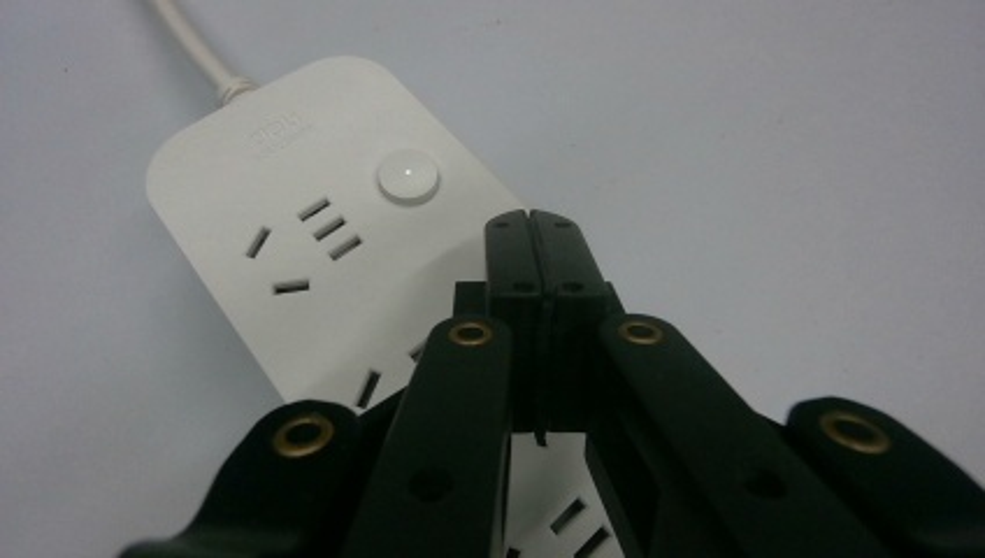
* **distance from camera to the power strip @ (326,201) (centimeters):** 12
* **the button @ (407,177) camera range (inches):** 5
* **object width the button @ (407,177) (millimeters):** 14
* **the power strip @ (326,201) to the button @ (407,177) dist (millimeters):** 20
